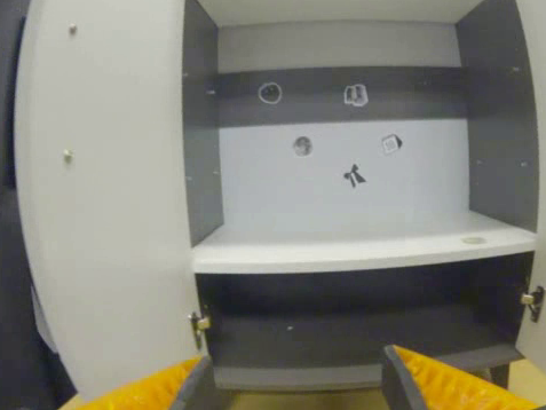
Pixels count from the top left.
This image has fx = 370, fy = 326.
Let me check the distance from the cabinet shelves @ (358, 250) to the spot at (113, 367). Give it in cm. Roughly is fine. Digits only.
34
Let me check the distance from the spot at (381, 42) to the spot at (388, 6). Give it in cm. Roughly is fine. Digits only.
10
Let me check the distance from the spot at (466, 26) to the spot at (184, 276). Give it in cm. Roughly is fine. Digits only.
71
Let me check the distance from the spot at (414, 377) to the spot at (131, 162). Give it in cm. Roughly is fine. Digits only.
29
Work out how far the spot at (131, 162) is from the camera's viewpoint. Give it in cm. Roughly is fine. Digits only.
32
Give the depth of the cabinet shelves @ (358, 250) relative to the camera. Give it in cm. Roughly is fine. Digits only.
48
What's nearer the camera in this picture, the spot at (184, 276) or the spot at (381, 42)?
spot at (184, 276)
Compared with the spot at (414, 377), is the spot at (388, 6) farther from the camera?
yes
